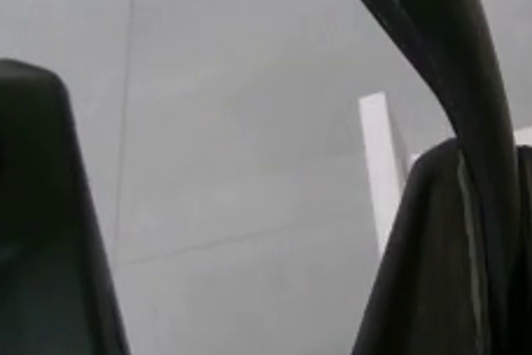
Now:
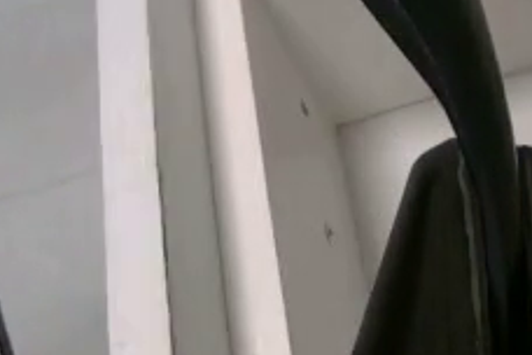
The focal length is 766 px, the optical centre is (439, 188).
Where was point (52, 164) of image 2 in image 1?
[186, 233]
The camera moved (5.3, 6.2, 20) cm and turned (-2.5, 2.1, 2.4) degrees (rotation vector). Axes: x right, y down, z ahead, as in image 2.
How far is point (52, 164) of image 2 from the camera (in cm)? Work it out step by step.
Match in image 1: (186, 233)
Lens distortion: small
Corrected for the turn = (186, 233) rotated by (2.5, -2.1, -2.4) degrees = (156, 211)
Parallax in x = 156 - 52 = 104 px
Pixels from centre = 156 - 439 = -283 px
Depth = (focal length · move right - pixels from centre · move ahead) / parallax = (766 · 5.3 - (-283) · 20) / 104 = (4059.8 - (-5660)) / 104 = 9719.8 / 104 = 93.5 cm
